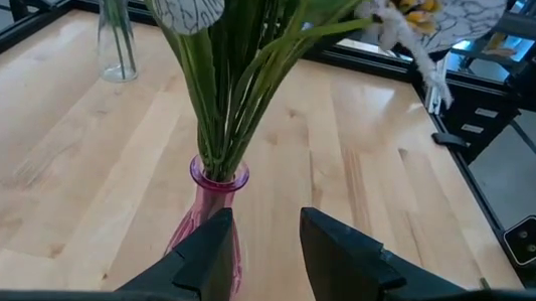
Query: What's the remaining forward stroke to the pink vase, in m?
Result: 0.078m
Query: Say whether the pink vase is left of the gripper.
Result: Yes
